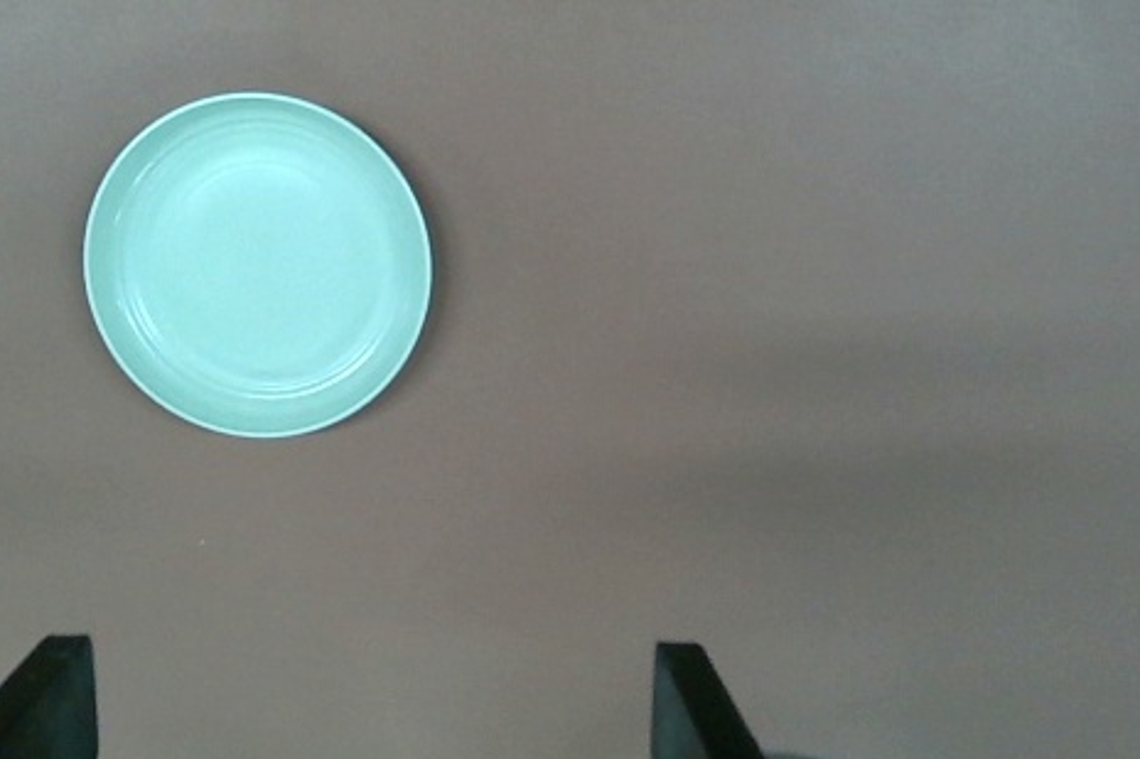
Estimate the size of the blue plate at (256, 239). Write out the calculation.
True size ≈ 19.9 cm
Edges: (133, 141), (382, 389)
Apparent size = sqrt((382 - 133)^2 + (389 - 141)^2) = 351 px
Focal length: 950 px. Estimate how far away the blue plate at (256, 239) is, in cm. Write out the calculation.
Depth = focal length * true size / apparent size = 950 * 19.9 / 351 = 53.9 cm
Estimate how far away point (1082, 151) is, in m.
0.549
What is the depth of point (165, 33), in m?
0.541
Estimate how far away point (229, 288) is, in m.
0.564
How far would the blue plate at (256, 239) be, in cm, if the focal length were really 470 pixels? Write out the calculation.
Depth = focal length * true size / apparent size = 470 * 19.9 / 351 = 26.6 cm
